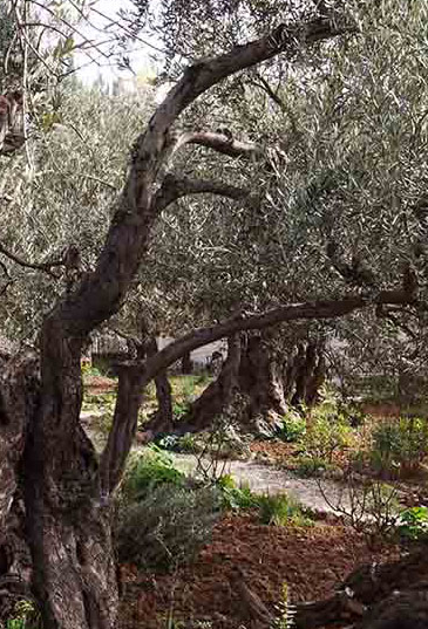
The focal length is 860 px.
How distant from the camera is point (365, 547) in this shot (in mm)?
7730

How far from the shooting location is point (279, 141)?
511 cm

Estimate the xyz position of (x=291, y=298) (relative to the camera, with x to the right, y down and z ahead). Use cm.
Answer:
(48, -10, 538)

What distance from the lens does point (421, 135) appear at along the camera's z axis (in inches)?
148

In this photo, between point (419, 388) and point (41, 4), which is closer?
point (41, 4)

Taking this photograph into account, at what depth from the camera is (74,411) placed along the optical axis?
4.37m

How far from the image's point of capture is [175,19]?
519 cm

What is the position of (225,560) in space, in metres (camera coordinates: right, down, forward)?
(0.10, 2.00, 6.91)

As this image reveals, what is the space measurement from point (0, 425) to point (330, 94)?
7.73 ft

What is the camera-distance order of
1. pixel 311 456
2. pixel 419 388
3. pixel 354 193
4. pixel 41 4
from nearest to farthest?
pixel 41 4, pixel 354 193, pixel 419 388, pixel 311 456

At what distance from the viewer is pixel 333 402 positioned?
1266cm

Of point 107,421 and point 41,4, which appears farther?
point 107,421

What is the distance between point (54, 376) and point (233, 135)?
2.01 meters

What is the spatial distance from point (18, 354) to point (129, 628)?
2.02 meters

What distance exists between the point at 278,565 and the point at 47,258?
3.48 metres

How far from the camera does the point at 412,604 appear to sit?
430 centimetres

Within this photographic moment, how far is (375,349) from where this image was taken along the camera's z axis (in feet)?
21.2

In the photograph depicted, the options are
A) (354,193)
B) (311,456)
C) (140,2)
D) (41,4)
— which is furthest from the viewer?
(311,456)

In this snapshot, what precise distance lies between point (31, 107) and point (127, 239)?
85cm

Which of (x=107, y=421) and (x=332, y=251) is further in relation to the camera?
(x=107, y=421)

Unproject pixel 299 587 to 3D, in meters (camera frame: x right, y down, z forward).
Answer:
(0.65, 2.08, 6.46)

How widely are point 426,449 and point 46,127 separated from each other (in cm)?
864

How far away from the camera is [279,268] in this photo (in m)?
5.12
